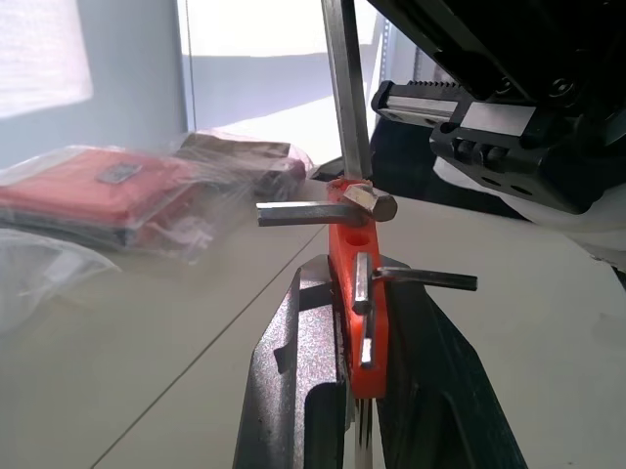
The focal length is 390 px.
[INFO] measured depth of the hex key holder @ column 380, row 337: 7 centimeters
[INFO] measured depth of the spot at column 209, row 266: 45 centimeters
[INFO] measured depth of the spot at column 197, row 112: 105 centimeters
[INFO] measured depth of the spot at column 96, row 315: 36 centimeters
